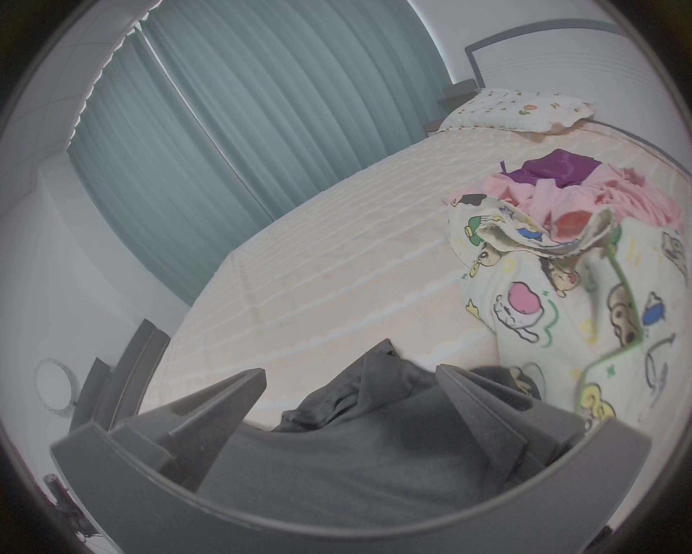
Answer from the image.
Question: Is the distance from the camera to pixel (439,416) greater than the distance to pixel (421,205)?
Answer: no

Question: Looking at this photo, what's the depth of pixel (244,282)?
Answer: ~0.566 meters

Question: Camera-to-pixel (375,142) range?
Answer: ~1.116 meters

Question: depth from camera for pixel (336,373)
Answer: ~0.199 meters

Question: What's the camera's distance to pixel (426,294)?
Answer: ~0.214 meters

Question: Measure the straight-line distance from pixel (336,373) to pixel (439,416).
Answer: ~0.119 meters

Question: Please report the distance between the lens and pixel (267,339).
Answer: ~0.302 meters

